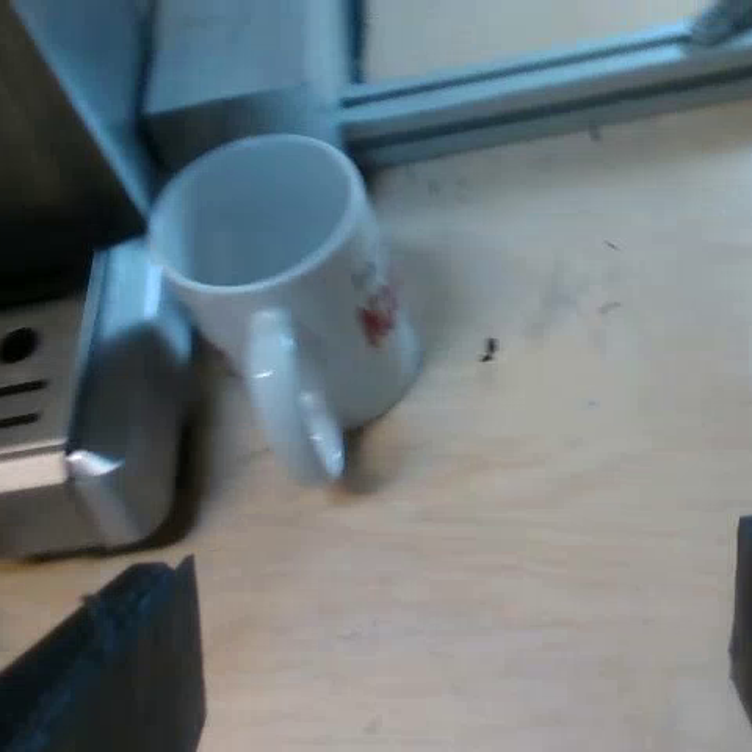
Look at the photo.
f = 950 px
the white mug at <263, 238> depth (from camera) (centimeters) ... 40
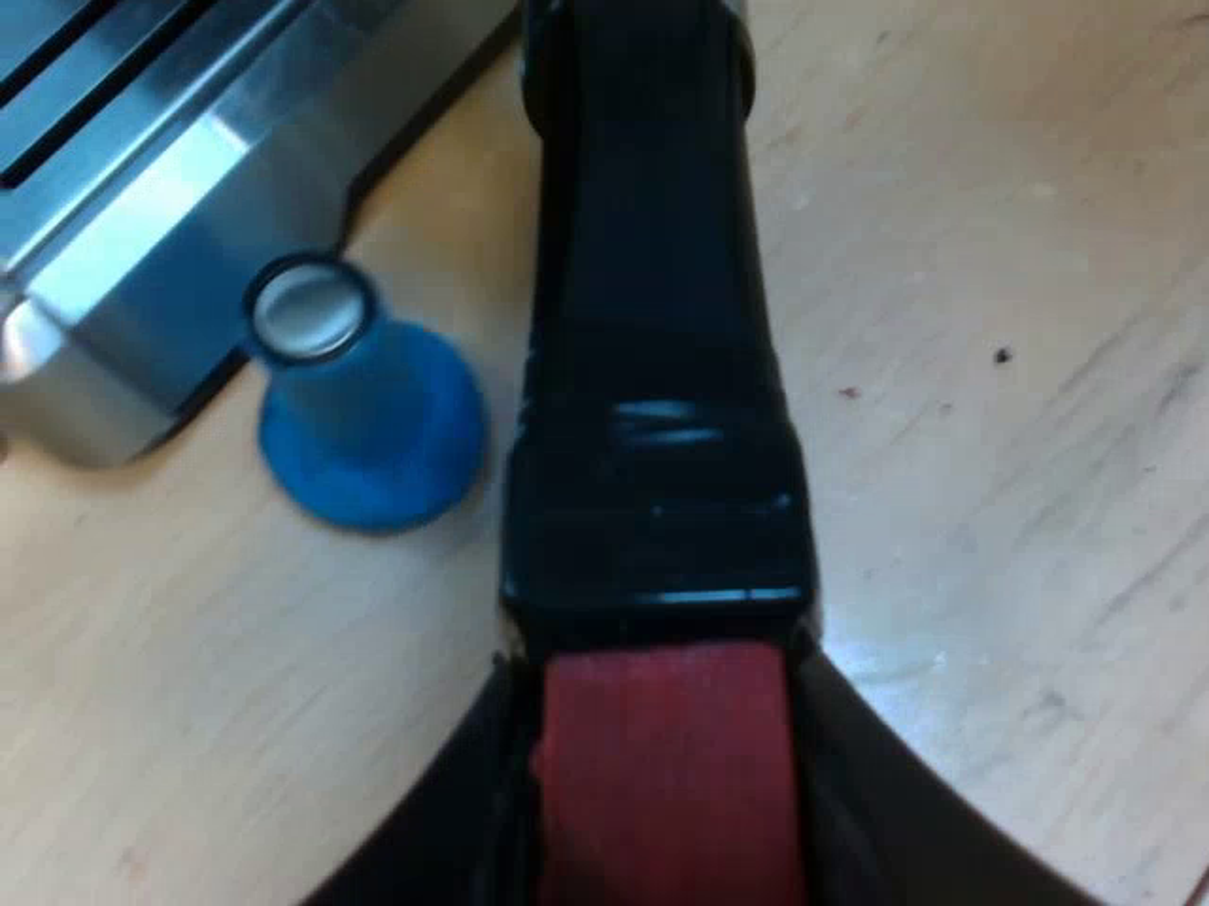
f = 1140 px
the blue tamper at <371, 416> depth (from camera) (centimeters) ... 23
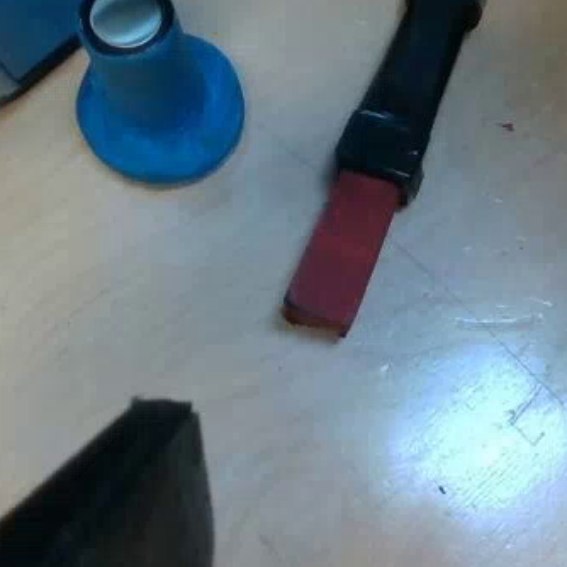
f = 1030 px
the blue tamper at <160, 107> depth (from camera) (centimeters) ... 30
